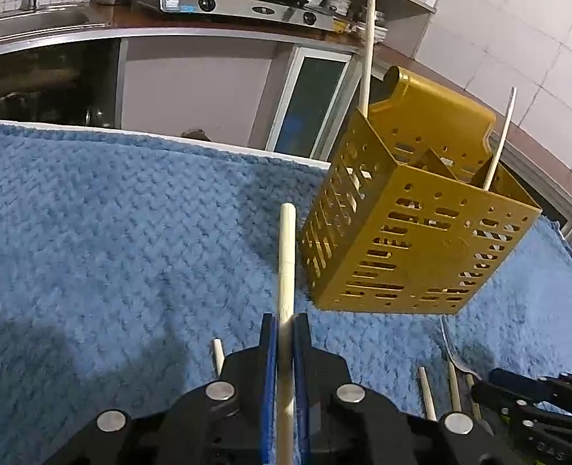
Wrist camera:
Q1. Calculate the distance from the spot at (282,97) to the spot at (539,139). Measure in centimeters. Digits only.
A1. 117.4

Q2. Of the spot at (539,139) and the spot at (58,174), which one is farther from the camera?
A2. spot at (539,139)

Q3. How much distance lies between the spot at (192,292) and the spot at (34,169), point to point (centimeters)? Digits only.
A3. 20.0

Q4. Give me the direct distance from the spot at (58,174) to the spot at (231,86). Measure in centimeters. Digits only.
A4. 93.3

Q5. For this image, is the spot at (34,169) less than 10 centimetres away from the camera? Return a boolean.
A5. False

Q6. Distance of the spot at (192,292) from the lens (centimeters)? Digits only.
A6. 22.9

